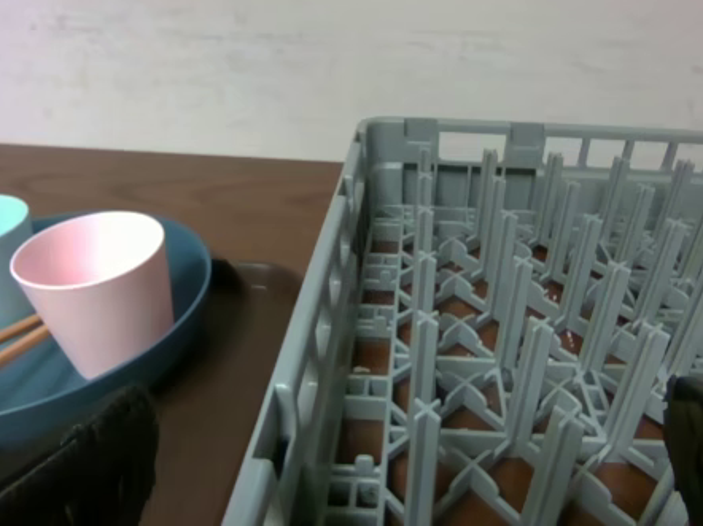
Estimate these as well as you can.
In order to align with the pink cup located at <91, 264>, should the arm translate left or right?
left
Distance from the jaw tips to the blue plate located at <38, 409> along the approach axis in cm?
11.2 cm
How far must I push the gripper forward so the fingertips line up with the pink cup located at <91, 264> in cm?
20.2 cm
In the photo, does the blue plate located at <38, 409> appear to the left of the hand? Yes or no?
yes
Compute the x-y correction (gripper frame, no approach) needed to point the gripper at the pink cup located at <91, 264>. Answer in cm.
left 18.7 cm; down 7.2 cm
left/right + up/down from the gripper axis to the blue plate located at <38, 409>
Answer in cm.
left 17.0 cm; down 10.2 cm
